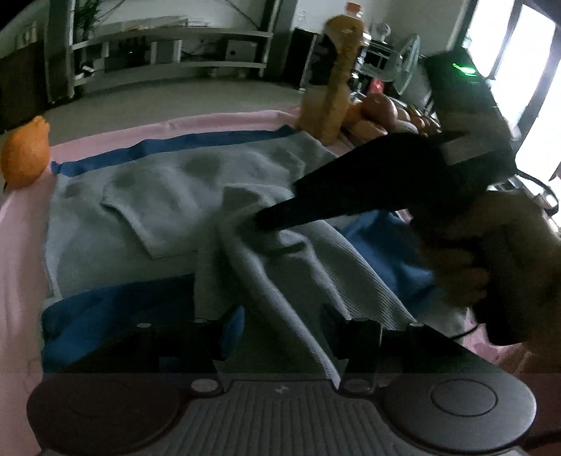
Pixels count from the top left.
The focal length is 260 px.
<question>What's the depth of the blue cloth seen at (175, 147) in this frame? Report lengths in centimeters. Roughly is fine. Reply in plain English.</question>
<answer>From the lens, the blue cloth seen at (175, 147) is about 36 centimeters away.</answer>
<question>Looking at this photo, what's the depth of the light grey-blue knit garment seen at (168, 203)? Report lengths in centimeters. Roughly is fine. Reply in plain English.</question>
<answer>Along the camera's viewing axis, the light grey-blue knit garment seen at (168, 203) is 28 centimeters out.</answer>
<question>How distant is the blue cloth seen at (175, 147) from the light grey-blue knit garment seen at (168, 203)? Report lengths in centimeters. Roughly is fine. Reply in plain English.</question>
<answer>The segment joining the light grey-blue knit garment seen at (168, 203) and the blue cloth seen at (175, 147) has a length of 14 centimeters.</answer>
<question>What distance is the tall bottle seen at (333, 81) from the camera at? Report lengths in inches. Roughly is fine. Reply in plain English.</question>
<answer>From the viewpoint of this photo, the tall bottle seen at (333, 81) is 15 inches away.</answer>
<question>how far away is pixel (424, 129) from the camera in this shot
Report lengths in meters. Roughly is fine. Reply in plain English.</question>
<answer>Relative to the camera, pixel (424, 129) sits at a depth of 0.52 meters.</answer>
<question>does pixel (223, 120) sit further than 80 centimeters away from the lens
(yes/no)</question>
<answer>no</answer>
